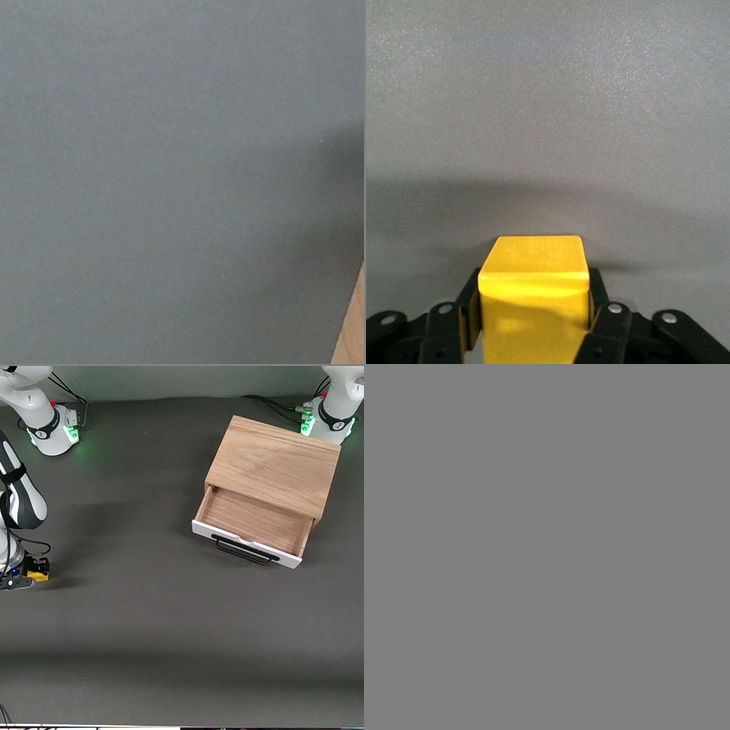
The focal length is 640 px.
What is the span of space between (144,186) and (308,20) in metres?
0.206

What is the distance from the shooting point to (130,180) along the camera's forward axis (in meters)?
0.584

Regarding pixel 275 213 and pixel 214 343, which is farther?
pixel 214 343

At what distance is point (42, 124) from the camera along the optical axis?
57.9 centimetres

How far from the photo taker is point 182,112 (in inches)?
22.12

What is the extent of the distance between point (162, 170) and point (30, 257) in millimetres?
152

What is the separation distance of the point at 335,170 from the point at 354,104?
61 mm

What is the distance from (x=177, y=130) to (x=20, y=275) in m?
0.205

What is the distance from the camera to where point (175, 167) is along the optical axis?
57.6cm

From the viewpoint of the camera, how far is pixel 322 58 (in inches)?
21.09

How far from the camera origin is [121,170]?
58.2 cm

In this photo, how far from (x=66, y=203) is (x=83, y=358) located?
158 mm

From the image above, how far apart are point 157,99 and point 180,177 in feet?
0.237

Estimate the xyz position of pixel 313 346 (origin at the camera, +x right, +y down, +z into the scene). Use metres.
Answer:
(0.127, 0.158, 0.608)

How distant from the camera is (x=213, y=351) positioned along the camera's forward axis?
622mm

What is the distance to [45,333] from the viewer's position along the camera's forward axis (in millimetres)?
635

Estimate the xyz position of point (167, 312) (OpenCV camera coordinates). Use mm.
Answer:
(-13, 123, 615)

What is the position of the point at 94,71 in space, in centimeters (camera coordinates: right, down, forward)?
(-7.4, -9.6, 56.0)

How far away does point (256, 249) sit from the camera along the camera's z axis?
588mm
